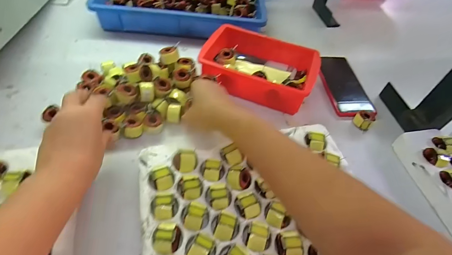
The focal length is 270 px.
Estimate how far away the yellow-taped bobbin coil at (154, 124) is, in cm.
41.9
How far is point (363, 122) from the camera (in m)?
0.457
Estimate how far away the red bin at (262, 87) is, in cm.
50.1
